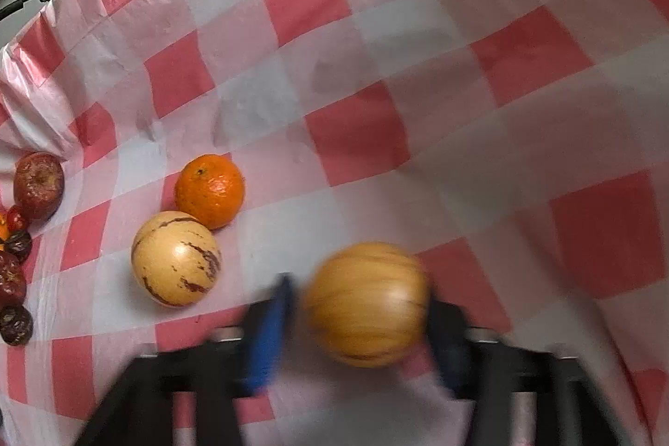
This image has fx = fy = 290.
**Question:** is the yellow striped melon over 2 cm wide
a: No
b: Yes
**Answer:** b

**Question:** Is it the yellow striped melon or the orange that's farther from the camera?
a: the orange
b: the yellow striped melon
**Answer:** a

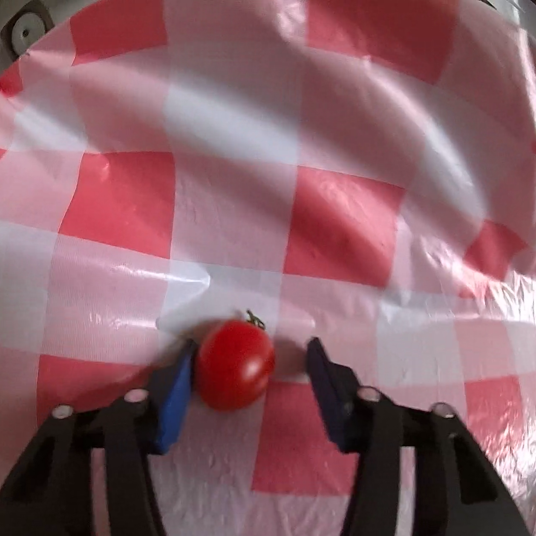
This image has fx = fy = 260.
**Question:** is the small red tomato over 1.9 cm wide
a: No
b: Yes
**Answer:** b

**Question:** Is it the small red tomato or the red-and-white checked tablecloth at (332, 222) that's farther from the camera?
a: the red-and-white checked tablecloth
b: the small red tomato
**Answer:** a

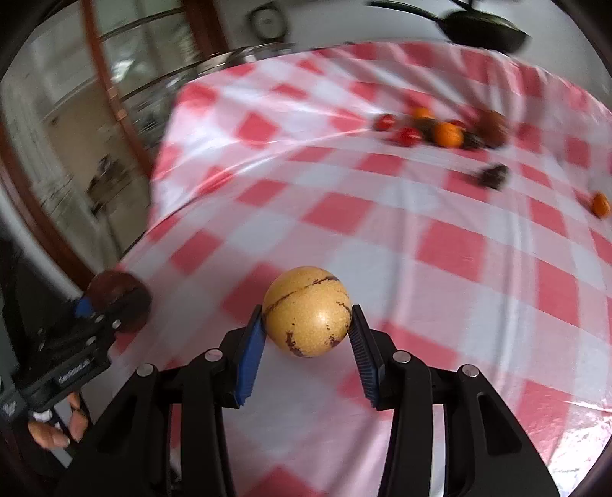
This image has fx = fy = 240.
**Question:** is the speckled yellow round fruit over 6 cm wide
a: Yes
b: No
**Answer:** b

